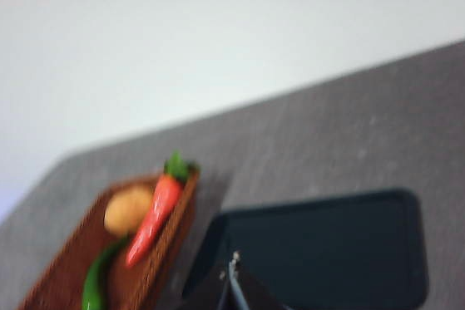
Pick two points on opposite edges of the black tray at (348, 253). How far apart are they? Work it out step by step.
Real span ≈ 26.4 cm
Edges: (200, 250), (423, 250)
Span in the image = 423 − 200 = 223 px
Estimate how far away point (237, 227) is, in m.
0.506
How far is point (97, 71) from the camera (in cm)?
82.5
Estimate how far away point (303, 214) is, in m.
0.471
